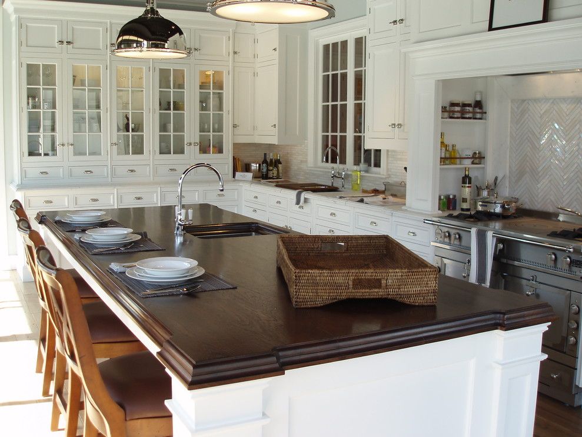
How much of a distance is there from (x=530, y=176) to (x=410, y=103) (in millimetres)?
1013

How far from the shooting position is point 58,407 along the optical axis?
3.17m

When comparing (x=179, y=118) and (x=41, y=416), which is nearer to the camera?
(x=41, y=416)

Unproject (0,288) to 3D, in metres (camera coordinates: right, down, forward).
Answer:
(-2.86, 0.69, 6.26)

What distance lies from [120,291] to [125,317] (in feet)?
0.47

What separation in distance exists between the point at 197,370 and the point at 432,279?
857mm

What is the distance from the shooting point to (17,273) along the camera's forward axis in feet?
22.5

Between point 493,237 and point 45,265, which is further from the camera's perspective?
point 493,237

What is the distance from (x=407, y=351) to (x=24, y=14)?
5912 millimetres

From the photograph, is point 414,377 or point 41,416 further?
point 41,416

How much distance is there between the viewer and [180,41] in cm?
376

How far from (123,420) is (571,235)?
8.62 ft

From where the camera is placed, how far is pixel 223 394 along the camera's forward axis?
59.8 inches

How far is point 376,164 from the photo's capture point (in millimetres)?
6199

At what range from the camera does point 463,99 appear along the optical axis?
4.80m

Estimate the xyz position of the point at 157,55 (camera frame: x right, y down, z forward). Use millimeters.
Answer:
(-833, -1015, 3959)

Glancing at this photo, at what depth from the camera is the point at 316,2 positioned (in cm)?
256

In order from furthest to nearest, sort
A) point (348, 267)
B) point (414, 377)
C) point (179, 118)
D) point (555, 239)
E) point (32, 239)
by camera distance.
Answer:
point (179, 118)
point (555, 239)
point (32, 239)
point (348, 267)
point (414, 377)

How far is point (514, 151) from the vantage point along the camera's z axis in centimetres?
464

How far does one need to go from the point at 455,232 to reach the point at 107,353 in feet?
7.70

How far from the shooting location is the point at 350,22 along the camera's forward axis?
6.21m

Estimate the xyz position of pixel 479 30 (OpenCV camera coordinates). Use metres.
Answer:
(1.23, -1.22, 4.12)

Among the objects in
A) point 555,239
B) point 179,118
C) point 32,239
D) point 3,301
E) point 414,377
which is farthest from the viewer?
point 179,118
